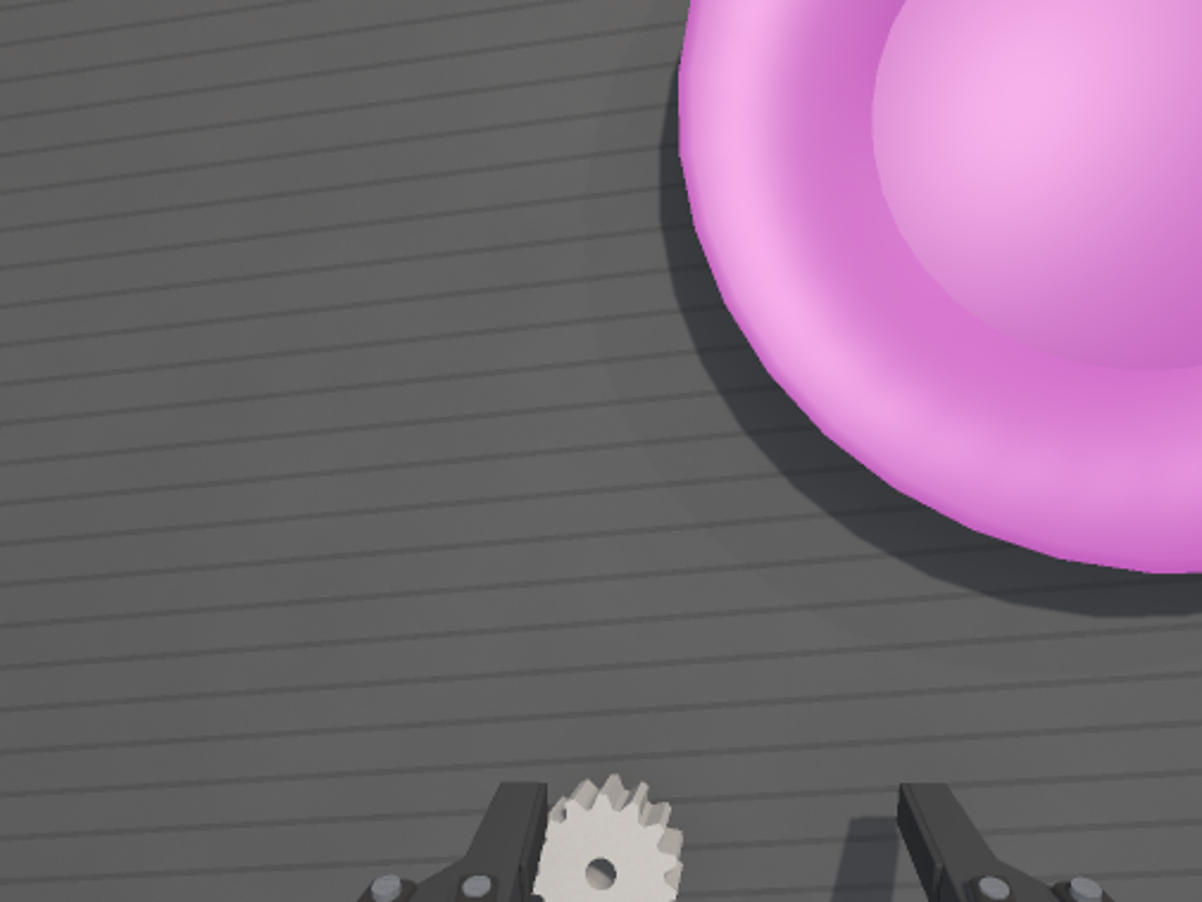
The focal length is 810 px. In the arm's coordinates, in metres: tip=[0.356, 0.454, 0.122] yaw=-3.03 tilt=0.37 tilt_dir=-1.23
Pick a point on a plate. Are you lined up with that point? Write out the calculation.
Plate: pixel (1036, 174)
Spot straight below the gripper: (725, 773)
Offset right in the image ~ 0.074 m
Offset up in the image ~ 0.140 m
Image right, in the arm's axes = (cos(yaw), sin(yaw)) = (cos(-3.03), sin(-3.03)) = (-0.994, -0.111)
Image up, in the arm's axes = (-sin(yaw), cos(yaw)) = (0.111, -0.994)
Move = offset right * image right + offset up * image up = 0.074 * (-0.994, -0.111) + 0.140 * (0.111, -0.994) = (-0.058, -0.147) m
Goal = tip + move = (0.356, 0.454) + (-0.058, -0.147) = (0.298, 0.307) m
Length of the move = sqrt((-0.058)**2 + (-0.147)**2) = 0.158 m
Lined up (within 0.02 m)? 0.158 >= 0.02, so no
